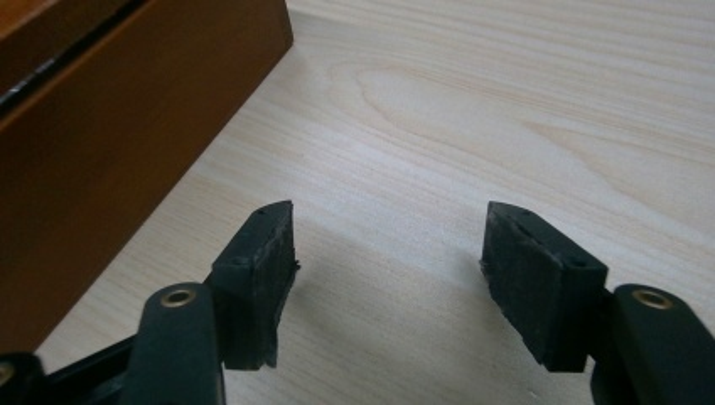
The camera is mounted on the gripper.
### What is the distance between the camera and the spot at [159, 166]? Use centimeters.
The spot at [159, 166] sits about 12.2 centimeters away.

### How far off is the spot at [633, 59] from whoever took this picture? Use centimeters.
About 14.8 centimeters.

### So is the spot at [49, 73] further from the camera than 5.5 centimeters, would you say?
Yes.

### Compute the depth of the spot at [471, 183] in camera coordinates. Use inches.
I'd estimate 4.9 inches.

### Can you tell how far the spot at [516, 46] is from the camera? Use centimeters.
The camera is 15.7 centimeters from the spot at [516, 46].

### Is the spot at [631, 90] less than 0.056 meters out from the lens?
No.

